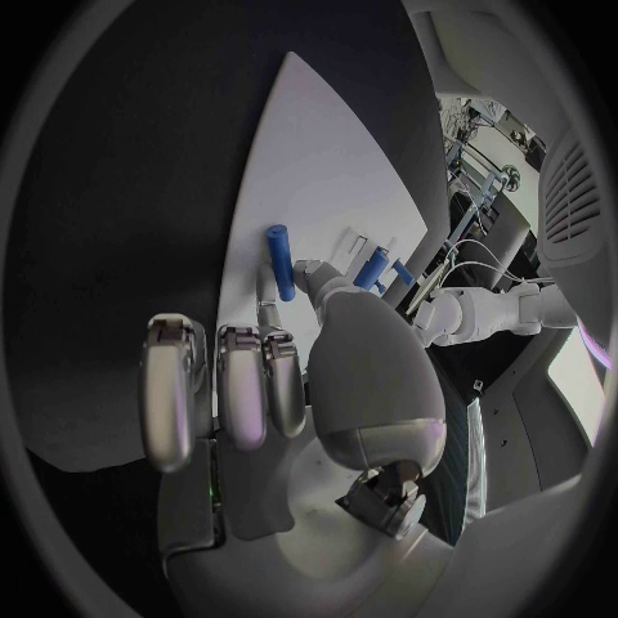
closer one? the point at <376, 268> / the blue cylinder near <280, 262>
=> The blue cylinder near <280, 262>
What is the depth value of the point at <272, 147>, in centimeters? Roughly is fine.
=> 8cm
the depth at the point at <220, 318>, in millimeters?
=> 135mm
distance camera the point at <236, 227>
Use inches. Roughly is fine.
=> 4in
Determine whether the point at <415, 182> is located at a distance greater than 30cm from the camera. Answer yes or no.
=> No
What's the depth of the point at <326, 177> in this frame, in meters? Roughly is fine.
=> 0.11m
